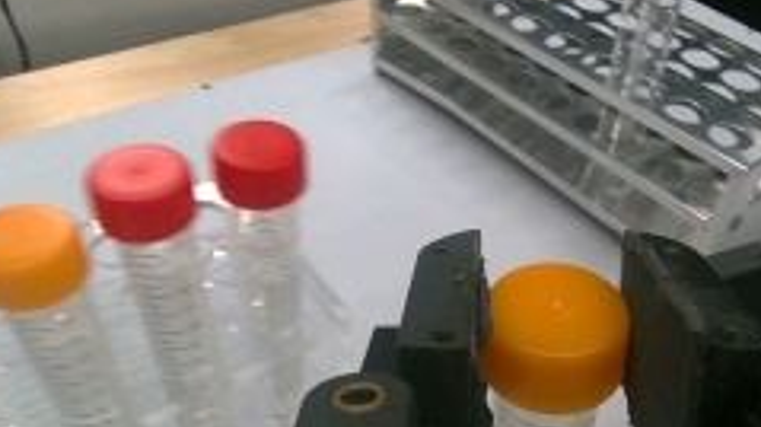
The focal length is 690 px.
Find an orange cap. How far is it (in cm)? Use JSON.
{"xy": [23, 256], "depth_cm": 12.9}
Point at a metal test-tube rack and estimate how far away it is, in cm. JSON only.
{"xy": [501, 20], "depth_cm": 34.0}
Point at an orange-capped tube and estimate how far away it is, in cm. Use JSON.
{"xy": [558, 339], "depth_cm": 9.6}
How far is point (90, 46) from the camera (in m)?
1.739
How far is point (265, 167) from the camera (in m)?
0.149
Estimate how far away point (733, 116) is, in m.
0.298
